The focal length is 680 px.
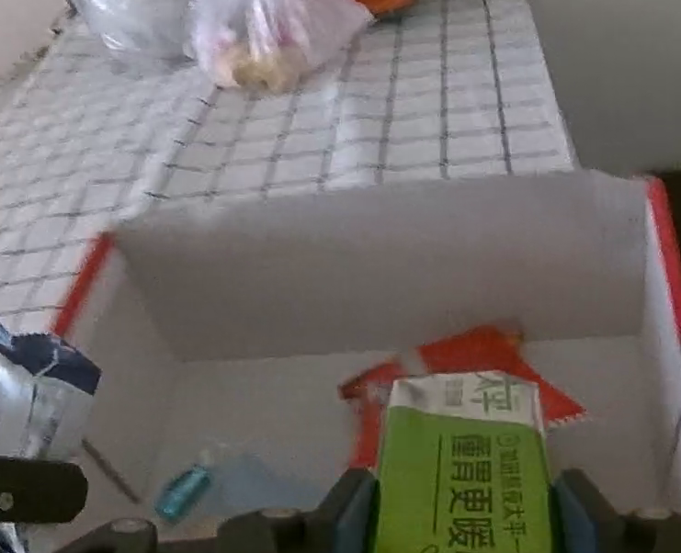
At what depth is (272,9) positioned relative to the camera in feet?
1.924

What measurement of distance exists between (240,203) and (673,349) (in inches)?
8.06

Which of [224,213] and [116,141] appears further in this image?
[116,141]

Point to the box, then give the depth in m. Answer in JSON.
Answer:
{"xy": [381, 265], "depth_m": 0.335}

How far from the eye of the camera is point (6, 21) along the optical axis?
3.645ft

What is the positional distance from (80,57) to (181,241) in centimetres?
67.2

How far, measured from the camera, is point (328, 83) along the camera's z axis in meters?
0.624

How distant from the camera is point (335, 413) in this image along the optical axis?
0.356 metres

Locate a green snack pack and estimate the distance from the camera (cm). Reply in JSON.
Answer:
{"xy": [469, 526], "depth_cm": 11.5}

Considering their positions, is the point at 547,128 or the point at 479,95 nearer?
the point at 547,128

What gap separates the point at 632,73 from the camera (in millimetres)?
791

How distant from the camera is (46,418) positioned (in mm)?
195

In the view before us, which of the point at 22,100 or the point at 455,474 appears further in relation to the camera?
the point at 22,100

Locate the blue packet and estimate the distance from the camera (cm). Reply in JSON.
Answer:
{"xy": [28, 398], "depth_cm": 19.6}

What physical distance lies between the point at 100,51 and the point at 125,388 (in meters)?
0.689

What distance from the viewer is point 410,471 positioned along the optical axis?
128 millimetres

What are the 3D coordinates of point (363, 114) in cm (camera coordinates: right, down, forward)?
(1.7, -13.7, 57.1)

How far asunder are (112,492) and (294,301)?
5.42 inches

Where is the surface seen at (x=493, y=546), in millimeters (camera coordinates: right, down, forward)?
(26, 47, 110)

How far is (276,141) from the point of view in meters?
0.576
